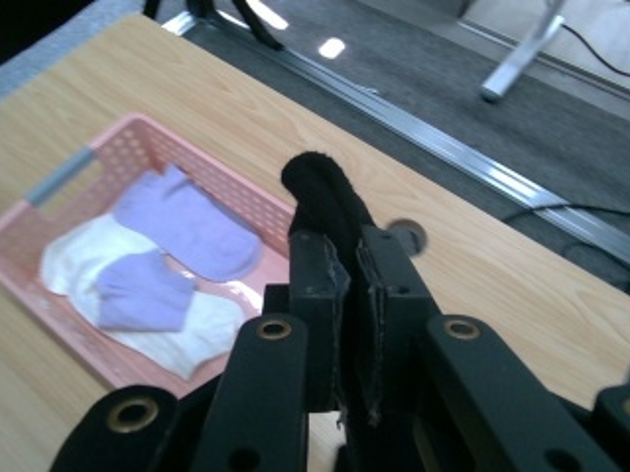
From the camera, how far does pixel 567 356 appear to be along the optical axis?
432 mm

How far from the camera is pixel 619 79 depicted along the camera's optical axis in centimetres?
145.9

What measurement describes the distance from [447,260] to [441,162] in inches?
35.15

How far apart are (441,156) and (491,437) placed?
4.380ft

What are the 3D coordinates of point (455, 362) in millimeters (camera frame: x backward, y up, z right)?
(-63, -18, 20)

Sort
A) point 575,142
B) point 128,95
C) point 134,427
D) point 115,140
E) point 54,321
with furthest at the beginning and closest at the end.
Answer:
point 575,142 > point 128,95 > point 115,140 > point 54,321 > point 134,427

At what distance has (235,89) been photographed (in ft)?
1.91

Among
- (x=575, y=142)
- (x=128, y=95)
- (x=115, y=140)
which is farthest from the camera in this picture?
(x=575, y=142)

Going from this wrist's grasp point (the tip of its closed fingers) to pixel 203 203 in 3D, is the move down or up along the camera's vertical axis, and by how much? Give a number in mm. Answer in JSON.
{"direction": "up", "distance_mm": 44}

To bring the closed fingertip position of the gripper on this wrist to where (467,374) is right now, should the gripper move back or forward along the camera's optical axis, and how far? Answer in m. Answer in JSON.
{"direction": "back", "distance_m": 0.053}

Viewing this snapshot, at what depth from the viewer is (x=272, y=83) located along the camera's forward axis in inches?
56.06

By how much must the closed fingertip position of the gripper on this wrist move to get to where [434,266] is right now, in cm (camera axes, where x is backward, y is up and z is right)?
(-35.9, -2.7, 12.4)

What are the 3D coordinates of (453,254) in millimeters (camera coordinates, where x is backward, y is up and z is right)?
(-479, -21, 154)

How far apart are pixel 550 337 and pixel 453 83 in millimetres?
1199

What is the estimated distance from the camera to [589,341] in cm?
43.9

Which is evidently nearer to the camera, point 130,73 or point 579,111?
point 130,73

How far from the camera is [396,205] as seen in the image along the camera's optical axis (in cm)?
50.6

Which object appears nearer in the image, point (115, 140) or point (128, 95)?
point (115, 140)

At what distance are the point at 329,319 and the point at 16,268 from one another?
1.500 feet

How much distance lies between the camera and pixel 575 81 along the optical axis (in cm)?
145.4

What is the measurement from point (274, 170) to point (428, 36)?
1288 mm

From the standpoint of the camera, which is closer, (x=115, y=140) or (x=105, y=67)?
(x=115, y=140)

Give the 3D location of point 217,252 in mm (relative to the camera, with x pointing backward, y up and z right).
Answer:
(-466, -18, -107)

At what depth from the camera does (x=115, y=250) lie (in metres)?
0.46

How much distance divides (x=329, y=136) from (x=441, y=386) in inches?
19.97

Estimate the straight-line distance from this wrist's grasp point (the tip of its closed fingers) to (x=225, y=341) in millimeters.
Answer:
335

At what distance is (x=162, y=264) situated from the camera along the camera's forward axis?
0.46 metres
